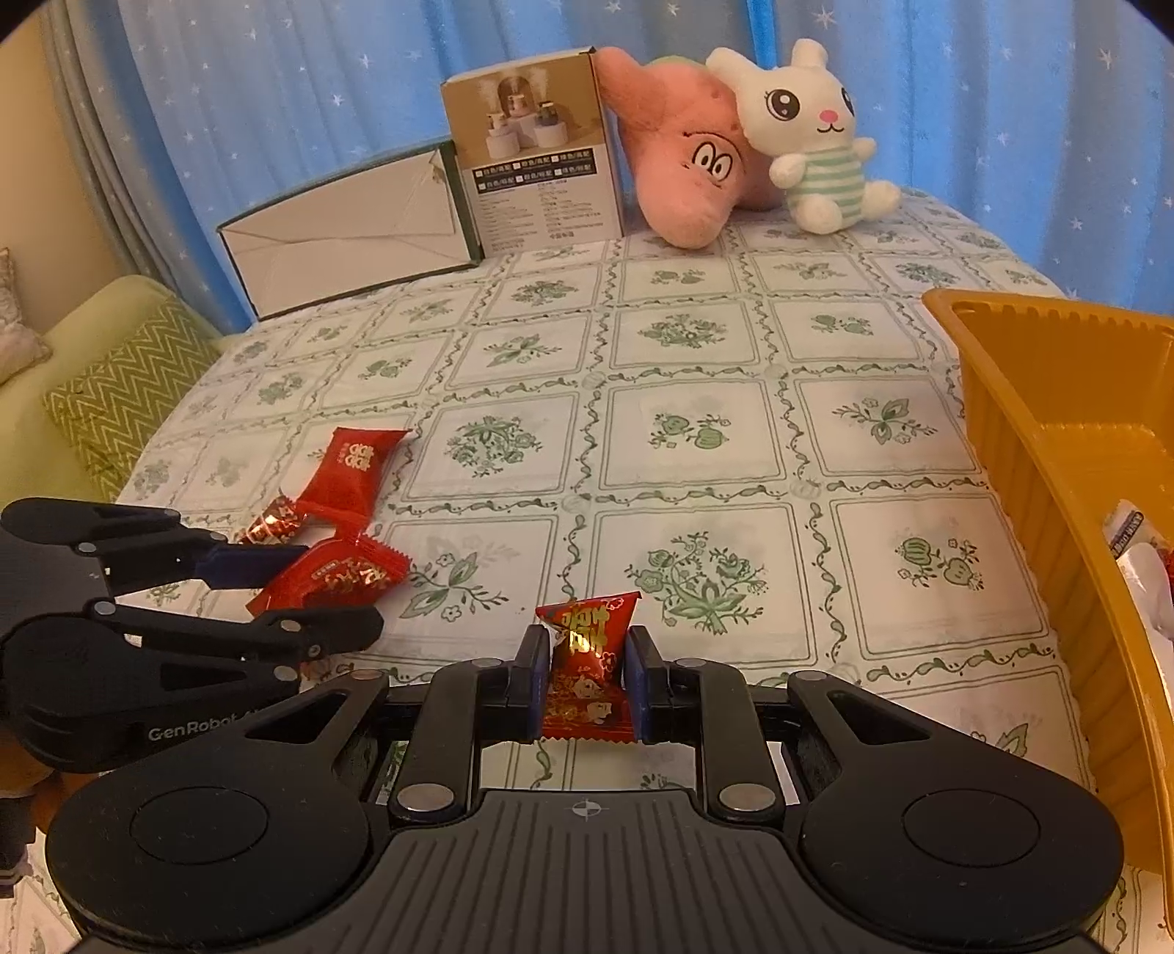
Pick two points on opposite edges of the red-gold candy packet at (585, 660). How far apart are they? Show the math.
Actual span ≈ 3.7 cm
Edge pixels: (582, 739), (588, 600)
Apparent span = √((588 − 582)² + (739 − 600)²) = 139 px
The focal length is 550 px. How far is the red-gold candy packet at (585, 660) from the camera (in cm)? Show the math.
Distance = focal length × actual span ÷ apparent span = 550 × 3.7 ÷ 139 = 14.6 cm
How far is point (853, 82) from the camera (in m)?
0.435
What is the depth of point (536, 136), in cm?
39.5
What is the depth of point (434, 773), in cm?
6.1
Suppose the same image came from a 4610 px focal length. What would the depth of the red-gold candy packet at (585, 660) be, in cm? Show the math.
Distance = focal length × actual span ÷ apparent span = 4610 × 3.7 ÷ 139 = 122.7 cm
